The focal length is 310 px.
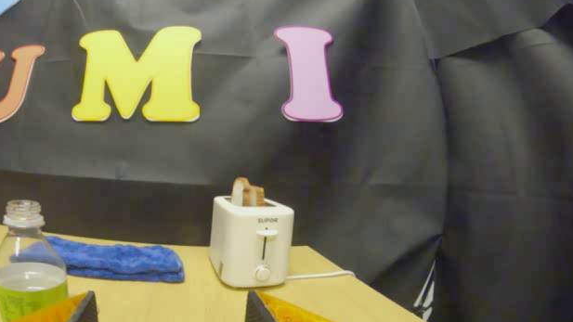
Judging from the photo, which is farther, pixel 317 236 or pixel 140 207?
pixel 317 236

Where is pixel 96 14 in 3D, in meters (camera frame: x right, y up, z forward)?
(-0.536, 0.539, 0.681)

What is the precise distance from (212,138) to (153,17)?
459mm

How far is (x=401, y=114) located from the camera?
0.781 meters

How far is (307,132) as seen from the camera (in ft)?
2.463

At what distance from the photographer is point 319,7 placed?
80.3 centimetres

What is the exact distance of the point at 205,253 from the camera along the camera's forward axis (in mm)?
647

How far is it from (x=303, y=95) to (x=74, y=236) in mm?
738

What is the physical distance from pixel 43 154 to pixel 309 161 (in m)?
0.707

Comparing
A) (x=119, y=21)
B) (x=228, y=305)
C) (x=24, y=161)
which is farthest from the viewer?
(x=119, y=21)

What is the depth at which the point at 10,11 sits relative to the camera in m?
0.606

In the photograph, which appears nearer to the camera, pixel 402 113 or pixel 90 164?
pixel 90 164

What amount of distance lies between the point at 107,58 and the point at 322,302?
32.79 inches

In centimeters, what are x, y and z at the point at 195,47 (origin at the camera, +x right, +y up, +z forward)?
(-22.3, 34.9, 72.5)

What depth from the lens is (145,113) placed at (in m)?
0.675

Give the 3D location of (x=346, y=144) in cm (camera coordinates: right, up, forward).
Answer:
(15.9, 4.8, 76.2)

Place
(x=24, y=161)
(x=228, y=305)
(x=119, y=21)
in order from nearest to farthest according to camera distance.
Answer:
(x=228, y=305), (x=24, y=161), (x=119, y=21)

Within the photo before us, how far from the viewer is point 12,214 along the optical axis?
0.137m

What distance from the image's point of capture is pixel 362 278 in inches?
29.01

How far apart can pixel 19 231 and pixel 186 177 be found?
21.69 inches

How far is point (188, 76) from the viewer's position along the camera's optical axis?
710mm

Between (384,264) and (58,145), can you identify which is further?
(384,264)

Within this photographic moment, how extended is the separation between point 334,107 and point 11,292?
0.758 metres
